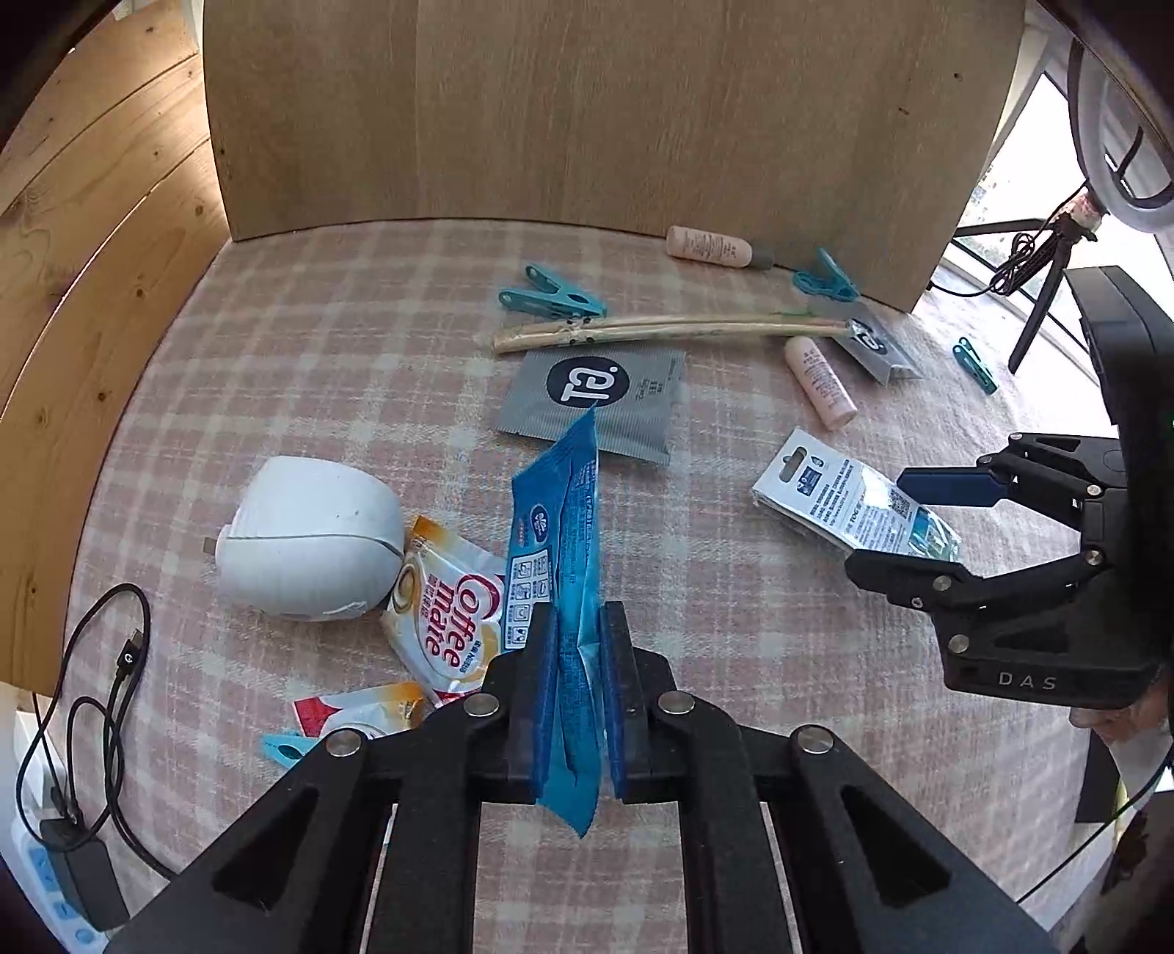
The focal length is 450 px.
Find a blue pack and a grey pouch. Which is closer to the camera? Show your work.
Blue pack: pixel (552, 564), depth ≈ 13.7 cm
Grey pouch: pixel (629, 382), depth ≈ 20.1 cm
Depths: 13.7 < 20.1
Closer to the camera: blue pack
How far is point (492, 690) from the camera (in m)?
0.084
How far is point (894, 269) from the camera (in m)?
0.243
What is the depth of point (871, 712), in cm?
16.0
